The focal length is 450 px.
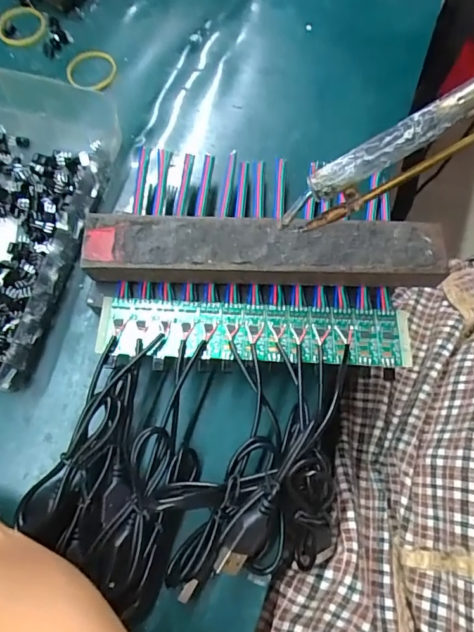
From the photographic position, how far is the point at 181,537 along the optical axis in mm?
223

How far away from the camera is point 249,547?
0.20 meters

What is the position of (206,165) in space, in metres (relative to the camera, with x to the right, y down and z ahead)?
(-0.019, -0.094, 0.279)

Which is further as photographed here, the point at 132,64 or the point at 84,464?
the point at 132,64

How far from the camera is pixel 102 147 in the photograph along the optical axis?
11.25 inches

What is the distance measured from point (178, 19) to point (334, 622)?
0.41 meters

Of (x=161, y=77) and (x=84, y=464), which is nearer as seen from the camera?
(x=84, y=464)

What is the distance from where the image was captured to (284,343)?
23.8cm

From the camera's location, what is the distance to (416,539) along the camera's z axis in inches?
10.46

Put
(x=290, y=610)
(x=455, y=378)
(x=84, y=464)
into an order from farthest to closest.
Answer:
(x=455, y=378), (x=290, y=610), (x=84, y=464)

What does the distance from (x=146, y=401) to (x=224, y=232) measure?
0.11 metres

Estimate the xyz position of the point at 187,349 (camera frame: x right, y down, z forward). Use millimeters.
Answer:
(-26, 17, 235)

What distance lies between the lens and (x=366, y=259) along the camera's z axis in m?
0.23

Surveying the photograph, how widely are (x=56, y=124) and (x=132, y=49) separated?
77mm

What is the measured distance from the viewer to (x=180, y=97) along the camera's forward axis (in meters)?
0.30

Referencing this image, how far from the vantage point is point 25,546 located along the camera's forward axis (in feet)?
0.61

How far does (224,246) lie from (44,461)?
14.7 centimetres

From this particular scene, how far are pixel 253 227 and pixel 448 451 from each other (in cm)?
17.9

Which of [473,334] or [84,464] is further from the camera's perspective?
[473,334]

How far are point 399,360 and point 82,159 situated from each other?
228 mm

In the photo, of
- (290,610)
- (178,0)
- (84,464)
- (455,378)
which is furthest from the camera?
(178,0)

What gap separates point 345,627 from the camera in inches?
9.75

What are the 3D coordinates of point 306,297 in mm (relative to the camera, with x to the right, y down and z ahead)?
(39, -10, 250)
